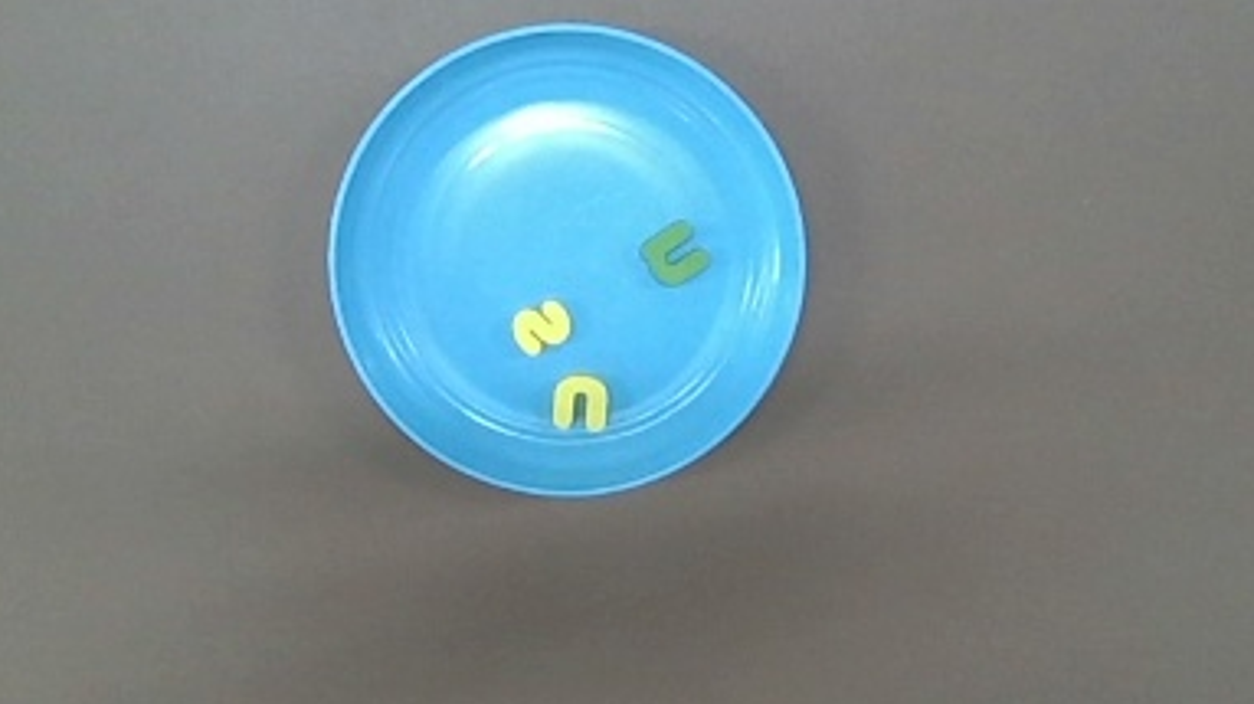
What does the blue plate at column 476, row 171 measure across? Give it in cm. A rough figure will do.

About 20 centimeters.

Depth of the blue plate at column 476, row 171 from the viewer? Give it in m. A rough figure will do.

Estimated at 0.54 meters.

